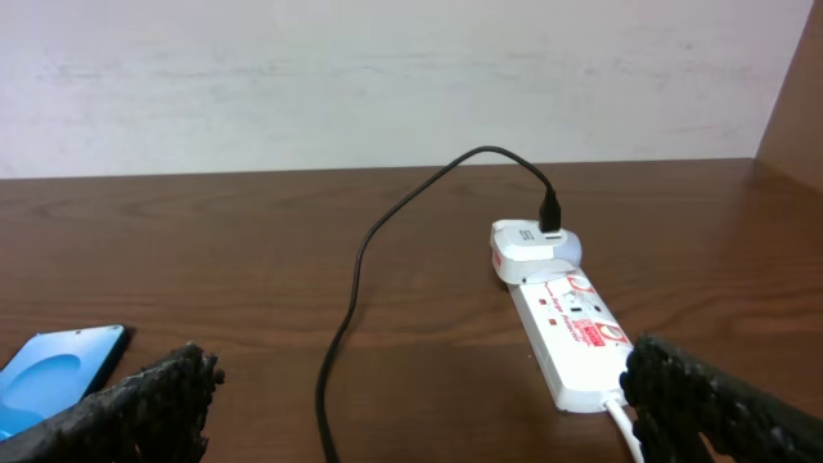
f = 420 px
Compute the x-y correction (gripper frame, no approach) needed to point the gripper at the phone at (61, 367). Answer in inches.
Go 9.9 inches to the left and 5.7 inches down.

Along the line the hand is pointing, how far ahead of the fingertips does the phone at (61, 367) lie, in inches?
The phone at (61, 367): 6.2 inches.

